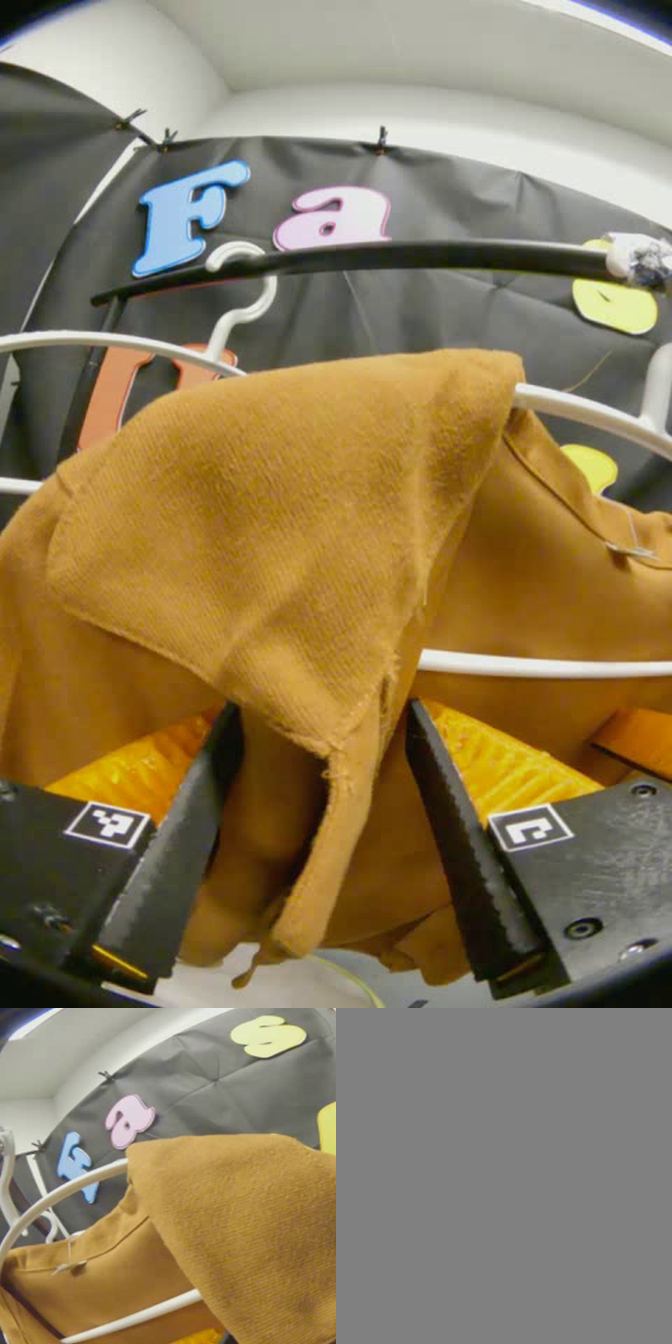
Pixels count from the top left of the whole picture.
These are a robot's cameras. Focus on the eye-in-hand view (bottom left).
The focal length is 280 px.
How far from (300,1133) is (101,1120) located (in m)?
0.95

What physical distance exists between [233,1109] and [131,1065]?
524mm

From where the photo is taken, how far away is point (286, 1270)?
0.295 ft

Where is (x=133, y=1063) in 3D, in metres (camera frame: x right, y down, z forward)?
(-0.190, -0.524, 1.063)

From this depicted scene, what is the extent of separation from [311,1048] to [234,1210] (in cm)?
76.6

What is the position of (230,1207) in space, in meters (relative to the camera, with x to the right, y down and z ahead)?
(0.024, 0.014, 0.105)

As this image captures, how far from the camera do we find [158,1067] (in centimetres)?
103.1

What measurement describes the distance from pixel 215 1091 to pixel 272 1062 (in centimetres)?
20.9

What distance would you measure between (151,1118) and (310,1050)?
0.63 m

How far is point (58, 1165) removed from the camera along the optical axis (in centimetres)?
174.5

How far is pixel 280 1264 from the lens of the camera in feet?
0.30

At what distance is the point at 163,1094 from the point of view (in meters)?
1.03

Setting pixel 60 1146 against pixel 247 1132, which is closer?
pixel 247 1132

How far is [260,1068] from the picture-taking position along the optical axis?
755 mm

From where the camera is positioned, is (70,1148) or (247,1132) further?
(70,1148)

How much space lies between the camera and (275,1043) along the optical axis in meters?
0.71

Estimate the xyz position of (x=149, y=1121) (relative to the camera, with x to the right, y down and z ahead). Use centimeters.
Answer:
(-8.7, -24.4, 110.0)

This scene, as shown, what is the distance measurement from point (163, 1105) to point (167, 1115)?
5.4 cm

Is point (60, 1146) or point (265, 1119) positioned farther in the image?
point (60, 1146)

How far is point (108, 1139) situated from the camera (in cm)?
130.6

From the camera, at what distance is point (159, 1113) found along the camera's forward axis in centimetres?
105.3
